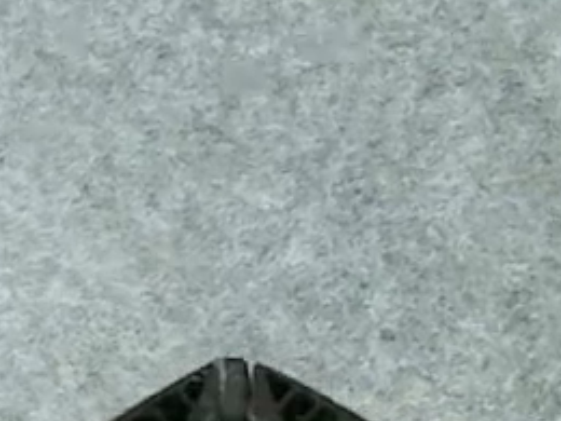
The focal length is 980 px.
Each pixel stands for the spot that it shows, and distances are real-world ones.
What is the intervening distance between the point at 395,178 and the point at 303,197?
0.02 meters

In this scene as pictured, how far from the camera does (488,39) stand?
0.24 metres

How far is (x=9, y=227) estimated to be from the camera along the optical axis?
0.26m

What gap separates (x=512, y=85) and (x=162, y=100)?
88mm

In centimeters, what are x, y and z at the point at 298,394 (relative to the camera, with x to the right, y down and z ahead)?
(0.2, 2.4, 12.7)

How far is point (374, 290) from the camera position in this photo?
0.833 feet

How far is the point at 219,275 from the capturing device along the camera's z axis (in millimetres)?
257

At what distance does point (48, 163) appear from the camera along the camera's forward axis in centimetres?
25.6

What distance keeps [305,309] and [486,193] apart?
0.06 metres

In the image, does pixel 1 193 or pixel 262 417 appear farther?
pixel 1 193

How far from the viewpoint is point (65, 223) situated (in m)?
0.26

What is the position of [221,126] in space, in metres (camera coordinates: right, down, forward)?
(-0.015, -0.021, 0.250)

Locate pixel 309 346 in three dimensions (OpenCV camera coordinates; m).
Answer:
(0.008, 0.036, 0.258)

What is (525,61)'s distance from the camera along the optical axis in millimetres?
241

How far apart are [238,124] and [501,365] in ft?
0.30

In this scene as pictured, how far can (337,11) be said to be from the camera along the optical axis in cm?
24.3

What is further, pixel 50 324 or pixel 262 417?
pixel 50 324

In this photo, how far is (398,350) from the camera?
0.26 m

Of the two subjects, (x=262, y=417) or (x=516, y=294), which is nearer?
(x=262, y=417)

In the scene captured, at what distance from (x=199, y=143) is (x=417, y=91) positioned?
57 millimetres

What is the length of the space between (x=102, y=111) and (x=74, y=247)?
3.7 centimetres
